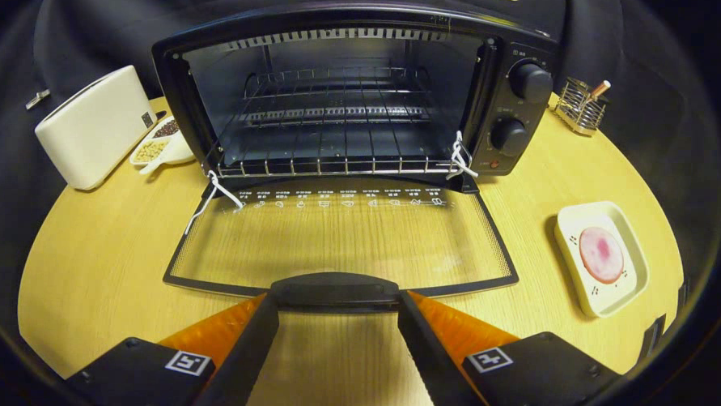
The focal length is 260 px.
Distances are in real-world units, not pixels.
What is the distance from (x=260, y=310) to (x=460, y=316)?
0.104m

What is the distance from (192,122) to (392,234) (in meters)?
0.217

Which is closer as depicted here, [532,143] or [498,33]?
[498,33]

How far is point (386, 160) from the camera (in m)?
0.224

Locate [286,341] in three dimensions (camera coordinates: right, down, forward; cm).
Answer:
(-5.5, 12.6, 17.6)

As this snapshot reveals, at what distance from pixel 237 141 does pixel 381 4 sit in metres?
0.224

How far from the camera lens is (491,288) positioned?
0.665ft

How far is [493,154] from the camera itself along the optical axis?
244 millimetres

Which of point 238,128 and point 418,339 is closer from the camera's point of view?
point 418,339

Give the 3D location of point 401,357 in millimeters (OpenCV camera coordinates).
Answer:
(34, 134, 167)

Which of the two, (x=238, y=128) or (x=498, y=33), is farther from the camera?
(x=238, y=128)

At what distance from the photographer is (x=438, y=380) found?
7.7 centimetres

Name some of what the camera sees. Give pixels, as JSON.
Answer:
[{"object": "toaster oven", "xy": [345, 93]}, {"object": "table", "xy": [94, 271]}]

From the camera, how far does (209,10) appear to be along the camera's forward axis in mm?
411

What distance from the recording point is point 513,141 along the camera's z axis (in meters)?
0.213

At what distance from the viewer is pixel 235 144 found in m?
0.268

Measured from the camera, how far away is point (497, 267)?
21.8 centimetres

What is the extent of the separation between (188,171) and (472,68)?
35.9 cm
